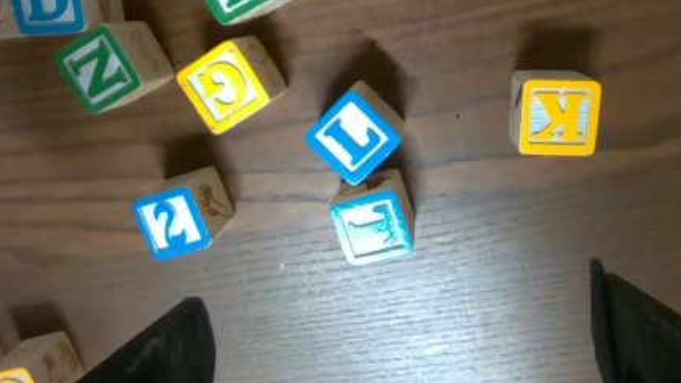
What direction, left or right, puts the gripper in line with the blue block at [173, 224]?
Left
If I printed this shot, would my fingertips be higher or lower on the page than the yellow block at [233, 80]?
Lower
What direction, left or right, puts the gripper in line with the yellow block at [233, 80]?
Left
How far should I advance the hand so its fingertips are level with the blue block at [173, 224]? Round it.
12 cm
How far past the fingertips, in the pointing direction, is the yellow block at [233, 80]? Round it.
13 cm
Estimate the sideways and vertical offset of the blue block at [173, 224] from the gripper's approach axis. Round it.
Left 10 cm, down 6 cm
